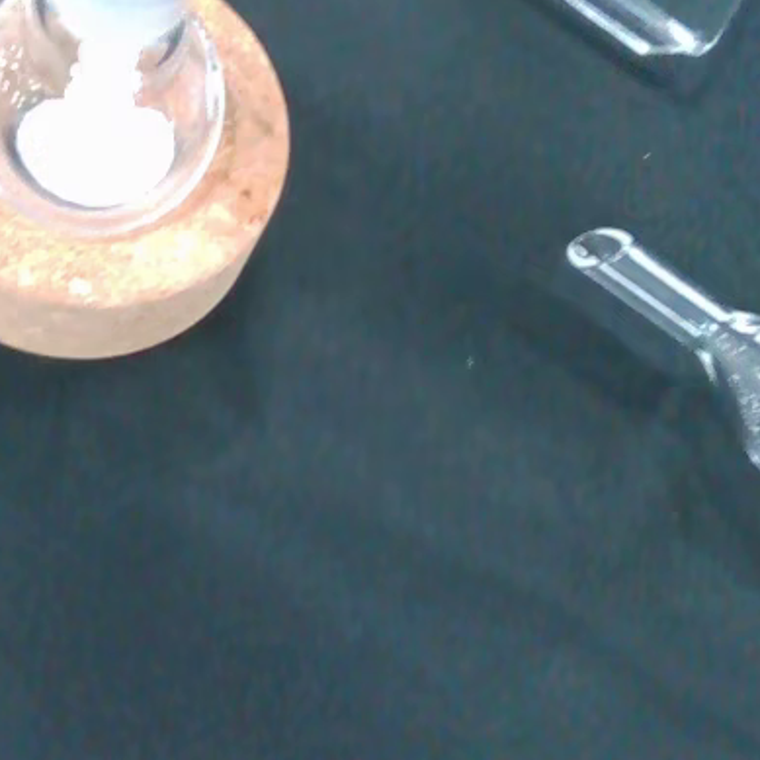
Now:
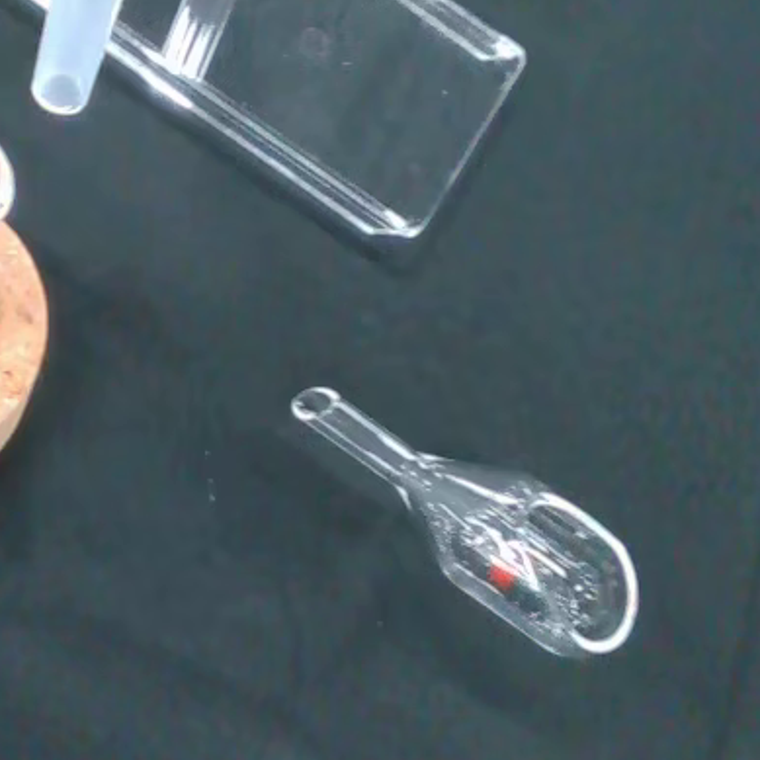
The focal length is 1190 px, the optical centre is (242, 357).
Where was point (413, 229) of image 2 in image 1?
[701, 45]
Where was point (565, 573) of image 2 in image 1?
out of view
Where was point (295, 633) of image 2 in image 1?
[574, 524]
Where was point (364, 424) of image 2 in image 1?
[659, 275]
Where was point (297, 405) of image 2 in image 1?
[575, 250]
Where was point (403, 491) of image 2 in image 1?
[707, 357]
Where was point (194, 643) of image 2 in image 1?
[455, 530]
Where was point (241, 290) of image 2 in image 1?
[496, 116]
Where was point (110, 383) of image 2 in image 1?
[347, 223]
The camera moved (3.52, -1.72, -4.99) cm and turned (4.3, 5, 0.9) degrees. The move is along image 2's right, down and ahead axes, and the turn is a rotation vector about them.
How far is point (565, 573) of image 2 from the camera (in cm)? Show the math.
In image 1: out of view, so can't triangulate
Estimated depth ≈ 32.5 cm
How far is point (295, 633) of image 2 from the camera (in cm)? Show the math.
In image 1: (574, 524)
Lens distortion: small
Corrected for the turn = (574, 524) rotated by (-4.3, -5, -0.9) degrees = (471, 607)
Shift in x = 471 - 295 = 176 px
Pixels from centre = 471 - 242 = 229 px
Depth = (focal length × move right - pixels from centre × move ahead) / shift = (1190 × 3.52 - 229 × (-4.99)) / 176 = (4188.8 - (-1142.71)) / 176 = 5331.51 / 176 = 30.3 cm
